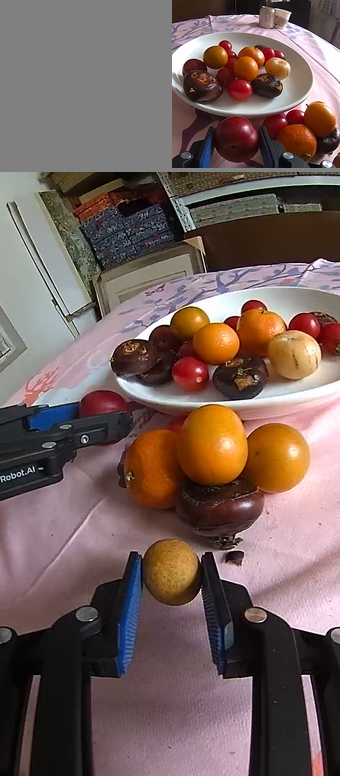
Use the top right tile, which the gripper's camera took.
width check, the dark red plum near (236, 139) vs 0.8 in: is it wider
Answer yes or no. Yes
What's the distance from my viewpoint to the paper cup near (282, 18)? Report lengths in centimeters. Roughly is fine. Approx. 46 cm
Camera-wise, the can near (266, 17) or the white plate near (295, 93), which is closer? The white plate
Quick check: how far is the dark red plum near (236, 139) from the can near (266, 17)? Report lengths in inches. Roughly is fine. Approx. 20 in
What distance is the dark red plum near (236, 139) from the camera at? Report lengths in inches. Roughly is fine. Approx. 4 in
